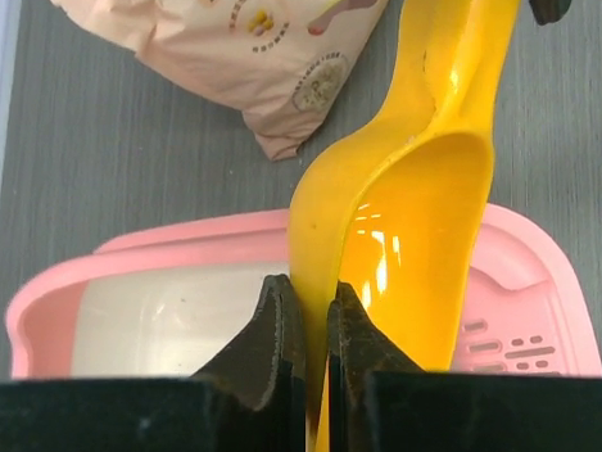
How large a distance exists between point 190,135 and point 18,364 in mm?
235

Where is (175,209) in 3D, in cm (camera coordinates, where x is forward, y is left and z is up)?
(45.7, 11.2, 1.4)

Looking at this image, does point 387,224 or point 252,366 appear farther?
point 387,224

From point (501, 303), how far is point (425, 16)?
0.640 ft

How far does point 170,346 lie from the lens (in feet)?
1.446

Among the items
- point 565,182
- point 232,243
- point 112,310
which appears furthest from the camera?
point 112,310

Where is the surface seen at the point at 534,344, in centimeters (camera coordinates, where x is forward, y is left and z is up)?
(26.3, -12.5, -6.4)

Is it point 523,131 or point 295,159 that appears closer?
point 523,131

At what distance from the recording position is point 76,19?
0.868 feet

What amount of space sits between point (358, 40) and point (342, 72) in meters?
0.025

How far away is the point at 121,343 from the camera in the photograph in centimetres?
42.6

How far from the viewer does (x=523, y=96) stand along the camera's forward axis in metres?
0.367

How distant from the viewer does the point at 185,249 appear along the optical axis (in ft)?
0.937

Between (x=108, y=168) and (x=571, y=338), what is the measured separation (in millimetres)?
415

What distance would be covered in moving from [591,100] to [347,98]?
0.183 metres

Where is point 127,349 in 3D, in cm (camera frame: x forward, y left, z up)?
(43.3, 14.7, -10.5)

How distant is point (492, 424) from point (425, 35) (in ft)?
0.350

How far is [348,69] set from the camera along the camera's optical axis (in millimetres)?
375

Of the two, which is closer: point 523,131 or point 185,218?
point 523,131

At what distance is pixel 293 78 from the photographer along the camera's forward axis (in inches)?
13.42

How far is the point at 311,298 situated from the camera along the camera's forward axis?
126mm

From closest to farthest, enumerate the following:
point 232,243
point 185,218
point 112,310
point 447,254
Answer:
point 447,254 < point 232,243 < point 112,310 < point 185,218

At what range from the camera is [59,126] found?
20.29 inches
